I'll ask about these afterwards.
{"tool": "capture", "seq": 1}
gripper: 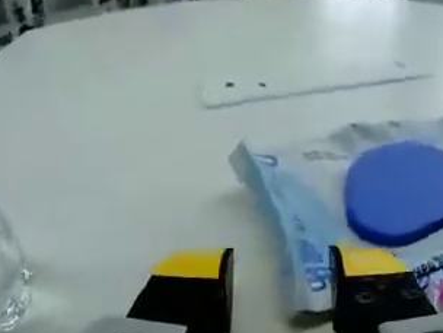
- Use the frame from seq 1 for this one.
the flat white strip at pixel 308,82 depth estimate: 30.5 cm
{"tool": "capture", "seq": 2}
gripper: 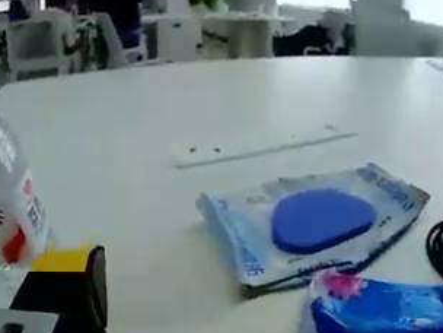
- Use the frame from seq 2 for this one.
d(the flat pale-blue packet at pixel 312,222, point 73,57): 252.5 cm
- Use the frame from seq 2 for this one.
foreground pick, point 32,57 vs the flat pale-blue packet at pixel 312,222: the flat pale-blue packet at pixel 312,222
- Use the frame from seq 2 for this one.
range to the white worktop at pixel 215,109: 56.5 cm
